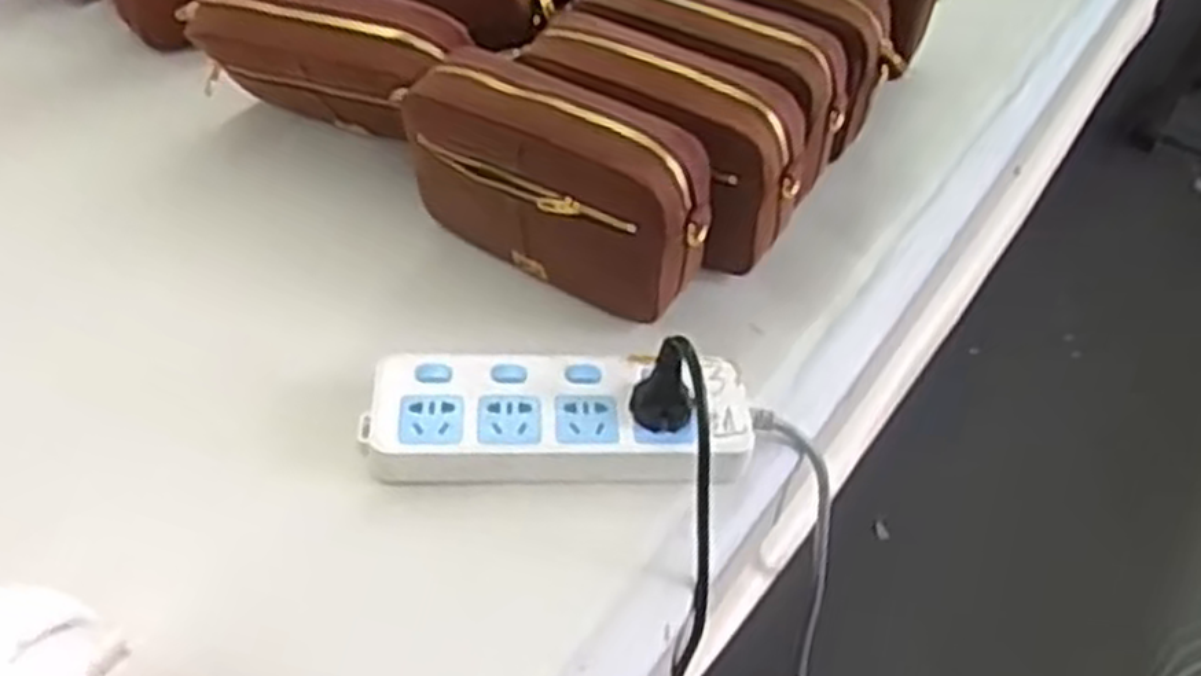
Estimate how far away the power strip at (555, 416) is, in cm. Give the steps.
Edges: (359, 419), (752, 419)
True size ≈ 21.7 cm
Size in pixels = 752 - 359 = 393 px
Focal length ≈ 1080 px
Distance = focal length × true size / size in pixels = 1080 × 21.7 / 393 = 59.6 cm
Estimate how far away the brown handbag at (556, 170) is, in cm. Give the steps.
Edges: (401, 109), (703, 247)
True size ≈ 20.3 cm
Size in pixels = √((703 - 401)² + (247 - 109)²) = 332 px
Distance = focal length × true size / size in pixels = 1080 × 20.3 / 332 = 66.0 cm
